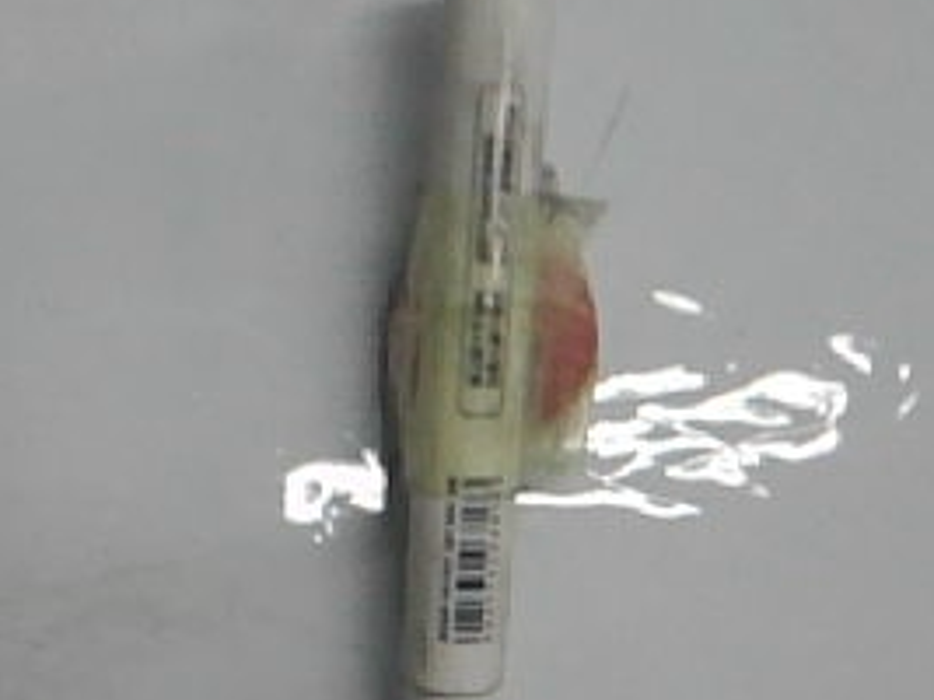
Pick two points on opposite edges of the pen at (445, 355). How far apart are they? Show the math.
Real size ≈ 1.9 cm
Edge pixels: (396, 351), (529, 362)
Size in pixels = sqrt((529 - 396)^2 + (362 - 351)^2) = 133 px
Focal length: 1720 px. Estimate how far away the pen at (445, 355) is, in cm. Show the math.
Distance from the camera = focal length * real size / size in pixels = 1720 * 1.9 / 133 = 24.6 cm
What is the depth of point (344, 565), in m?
0.261
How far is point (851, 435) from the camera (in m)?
0.264
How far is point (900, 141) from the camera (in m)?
0.259
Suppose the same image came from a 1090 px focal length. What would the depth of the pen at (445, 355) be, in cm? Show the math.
Distance from the camera = focal length * real size / size in pixels = 1090 * 1.9 / 133 = 15.6 cm
